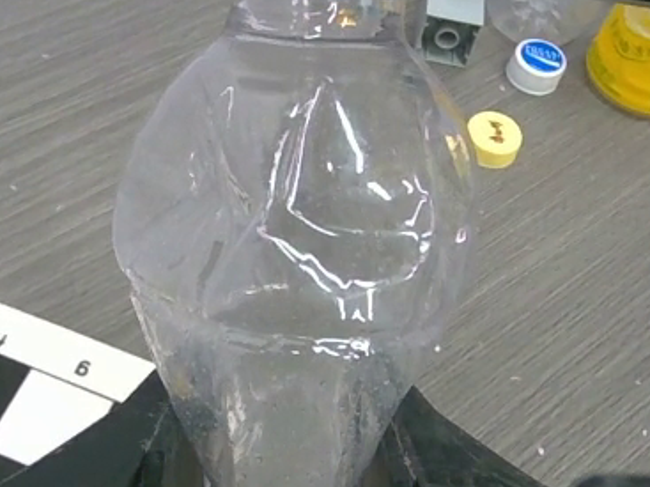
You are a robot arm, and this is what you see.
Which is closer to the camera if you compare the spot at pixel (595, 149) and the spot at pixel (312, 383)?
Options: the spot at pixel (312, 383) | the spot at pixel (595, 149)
the spot at pixel (312, 383)
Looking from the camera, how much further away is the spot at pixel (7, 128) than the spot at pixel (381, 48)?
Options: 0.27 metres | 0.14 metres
0.27 metres
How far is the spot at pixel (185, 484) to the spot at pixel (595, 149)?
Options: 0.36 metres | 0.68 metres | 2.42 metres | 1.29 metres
0.36 metres
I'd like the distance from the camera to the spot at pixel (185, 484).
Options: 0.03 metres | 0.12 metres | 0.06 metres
0.12 metres
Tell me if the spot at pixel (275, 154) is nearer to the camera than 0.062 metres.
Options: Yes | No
No
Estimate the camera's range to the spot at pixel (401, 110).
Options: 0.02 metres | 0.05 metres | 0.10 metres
0.10 metres
